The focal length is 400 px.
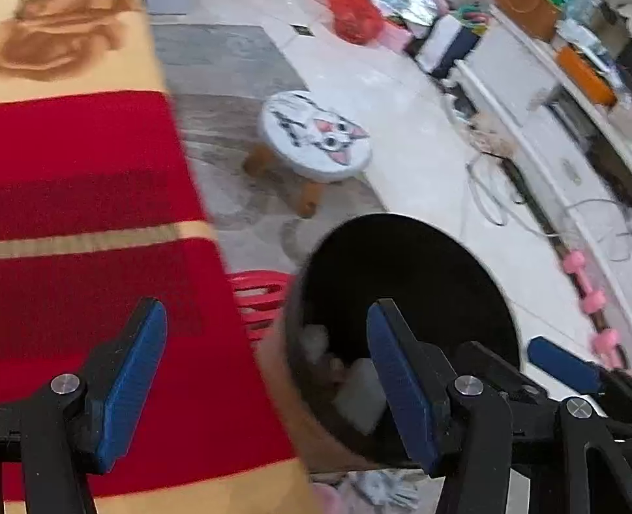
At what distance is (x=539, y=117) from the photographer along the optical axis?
4.322 ft

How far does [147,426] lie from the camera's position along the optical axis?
0.547 feet

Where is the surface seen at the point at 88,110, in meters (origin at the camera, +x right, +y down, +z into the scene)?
(-0.165, -0.105, 0.245)

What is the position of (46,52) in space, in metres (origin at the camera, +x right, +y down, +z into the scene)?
(-0.230, -0.173, 0.257)

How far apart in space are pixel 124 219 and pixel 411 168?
1108 millimetres

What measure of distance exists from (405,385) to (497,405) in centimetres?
2.3

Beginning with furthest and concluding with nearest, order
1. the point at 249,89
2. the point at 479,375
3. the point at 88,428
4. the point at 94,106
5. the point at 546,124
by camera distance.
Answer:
the point at 546,124 → the point at 249,89 → the point at 94,106 → the point at 479,375 → the point at 88,428

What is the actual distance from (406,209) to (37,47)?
977mm

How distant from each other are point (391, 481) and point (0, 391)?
0.71 meters

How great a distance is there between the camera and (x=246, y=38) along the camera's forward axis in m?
1.26

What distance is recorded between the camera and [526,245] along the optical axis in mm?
1253

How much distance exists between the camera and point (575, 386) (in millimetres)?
200

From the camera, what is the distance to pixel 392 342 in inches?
4.00

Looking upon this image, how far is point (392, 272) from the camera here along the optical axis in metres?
0.37

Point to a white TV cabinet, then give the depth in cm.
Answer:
(591,202), 119.9 cm

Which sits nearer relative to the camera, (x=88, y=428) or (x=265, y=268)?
(x=88, y=428)

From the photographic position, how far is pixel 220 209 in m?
0.84

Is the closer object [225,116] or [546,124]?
[225,116]
